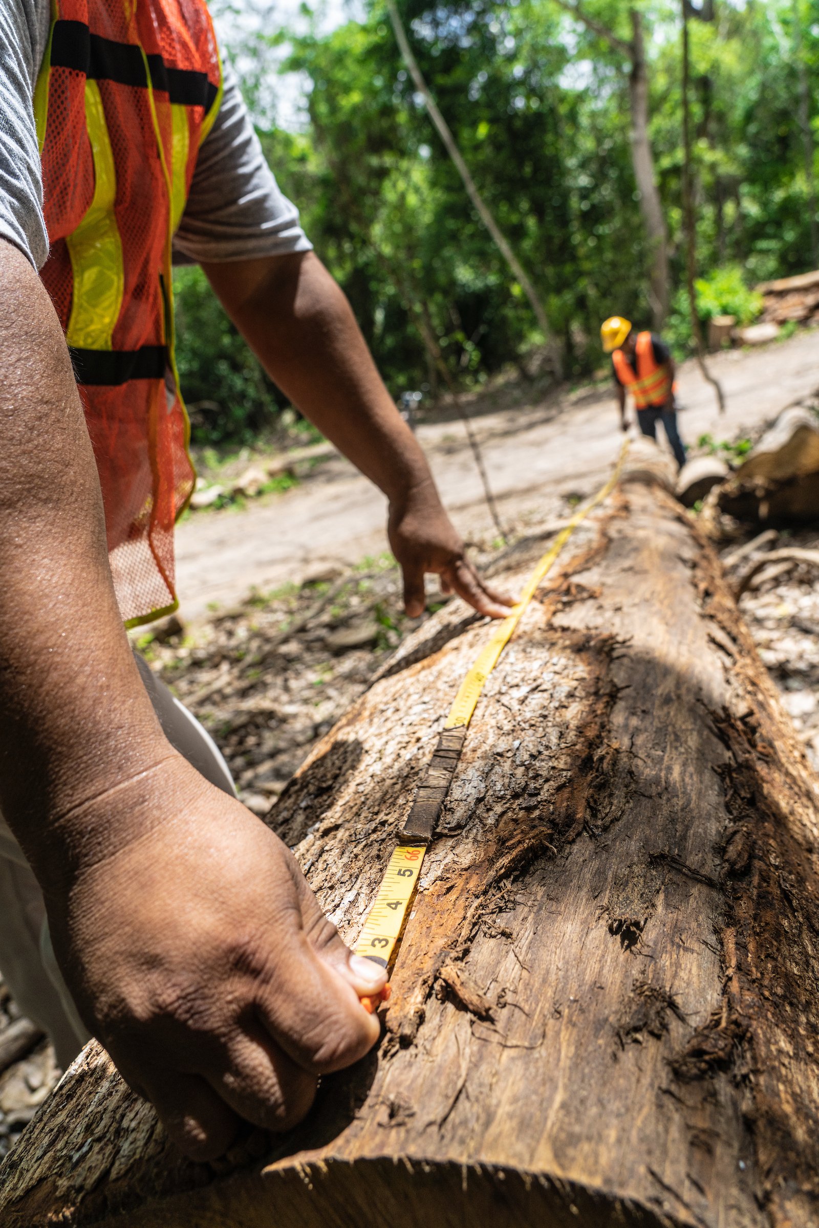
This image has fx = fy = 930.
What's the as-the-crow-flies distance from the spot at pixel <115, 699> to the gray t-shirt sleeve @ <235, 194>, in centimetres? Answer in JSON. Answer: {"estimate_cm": 75.5}
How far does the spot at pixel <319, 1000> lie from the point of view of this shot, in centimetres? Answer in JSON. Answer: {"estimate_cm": 61.0}
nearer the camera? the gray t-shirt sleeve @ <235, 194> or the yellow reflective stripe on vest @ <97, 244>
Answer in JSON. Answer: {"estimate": "yellow reflective stripe on vest"}
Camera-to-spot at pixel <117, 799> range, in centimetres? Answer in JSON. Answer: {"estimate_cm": 59.4}
